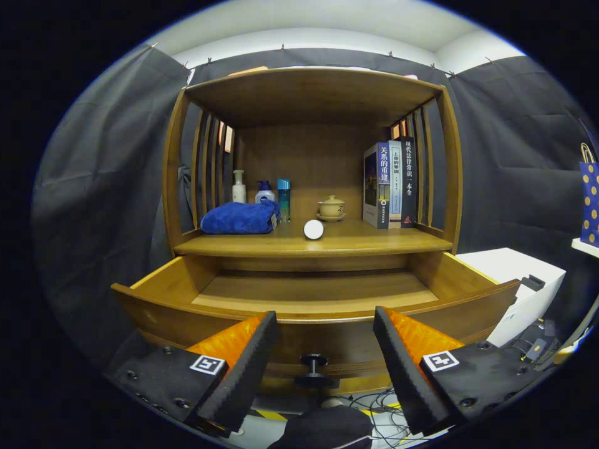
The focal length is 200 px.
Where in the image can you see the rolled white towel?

This photo doesn't show any rolled white towel.

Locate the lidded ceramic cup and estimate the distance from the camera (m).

(331, 207), 0.600 metres

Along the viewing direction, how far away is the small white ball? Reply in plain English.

0.406 metres or so.

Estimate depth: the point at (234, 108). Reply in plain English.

0.485 metres.

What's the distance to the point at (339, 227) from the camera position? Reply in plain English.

I'd estimate 0.526 metres.

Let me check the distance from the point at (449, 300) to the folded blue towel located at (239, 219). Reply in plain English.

Close to 0.452 metres.

